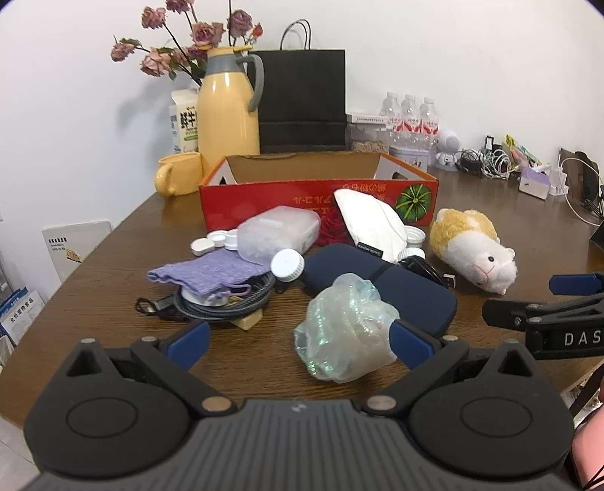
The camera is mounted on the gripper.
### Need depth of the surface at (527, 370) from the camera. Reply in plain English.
It's roughly 0.063 metres from the lens.

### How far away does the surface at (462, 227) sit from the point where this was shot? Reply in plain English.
0.268 metres, roughly.

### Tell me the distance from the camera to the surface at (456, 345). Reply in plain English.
0.087 metres.

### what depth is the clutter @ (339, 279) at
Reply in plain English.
I'd say 0.174 metres.

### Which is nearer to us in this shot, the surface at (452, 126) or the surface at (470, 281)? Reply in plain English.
That would be the surface at (470, 281).

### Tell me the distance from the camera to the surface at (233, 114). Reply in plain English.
The camera is 0.522 metres from the surface at (233, 114).

